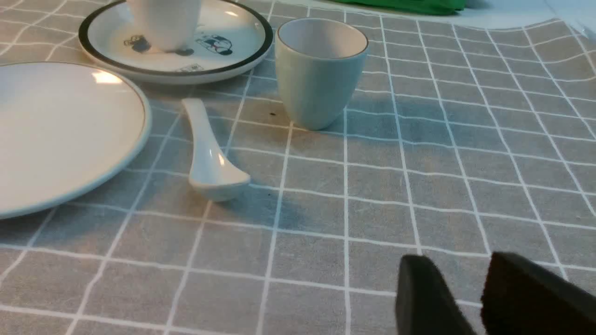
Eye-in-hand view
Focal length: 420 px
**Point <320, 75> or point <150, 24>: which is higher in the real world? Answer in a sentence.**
Point <320, 75> is higher.

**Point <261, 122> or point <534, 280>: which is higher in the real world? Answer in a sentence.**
Point <534, 280> is higher.

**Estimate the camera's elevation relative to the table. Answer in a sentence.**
The camera is at 22.3 cm.

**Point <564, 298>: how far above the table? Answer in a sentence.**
It's 14.9 cm up.

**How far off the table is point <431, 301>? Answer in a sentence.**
It's 14.3 cm up.

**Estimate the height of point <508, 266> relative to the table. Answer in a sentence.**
Its height is 13.7 cm.

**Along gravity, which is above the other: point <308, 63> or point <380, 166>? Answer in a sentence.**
It's point <308, 63>.

